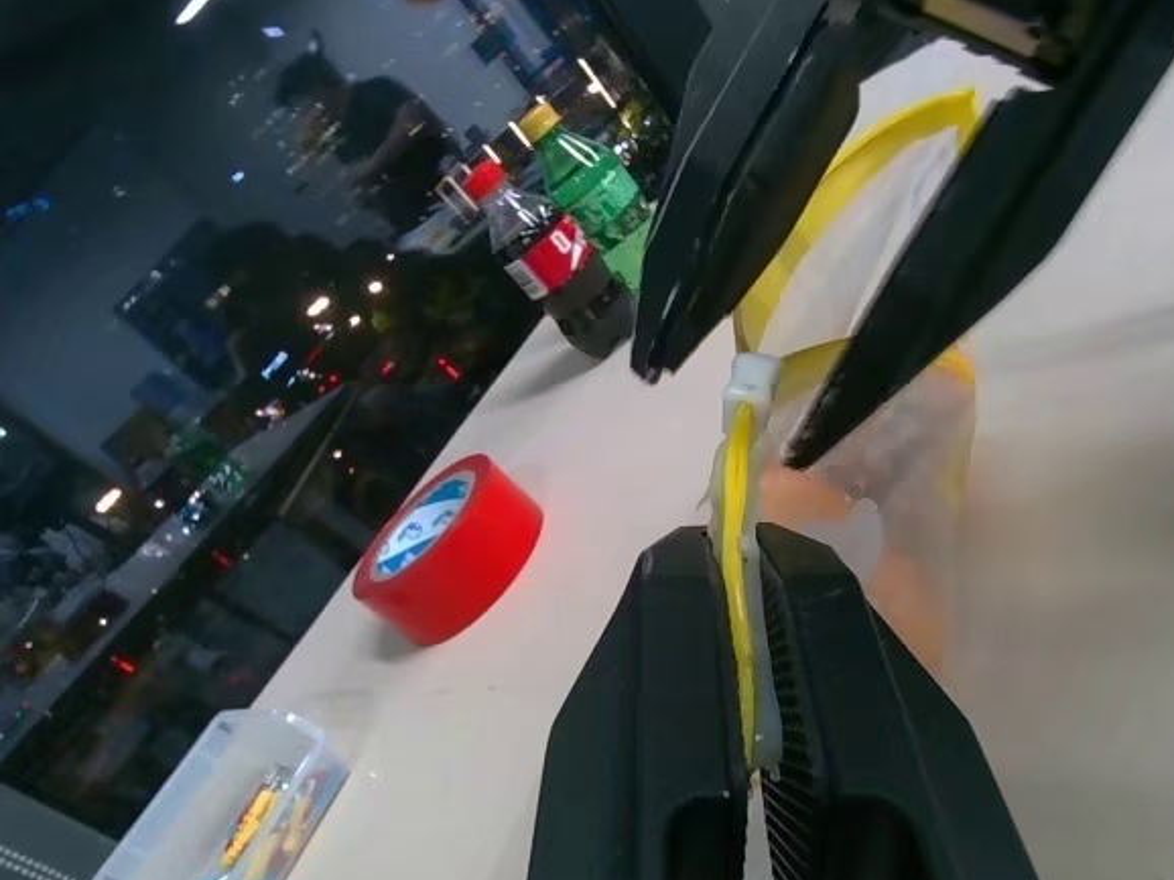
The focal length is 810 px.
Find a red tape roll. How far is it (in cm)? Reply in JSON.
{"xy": [458, 543], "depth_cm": 41.2}
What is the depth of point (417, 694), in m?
0.409
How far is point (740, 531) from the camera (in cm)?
8.7
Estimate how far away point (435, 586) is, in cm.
41.3
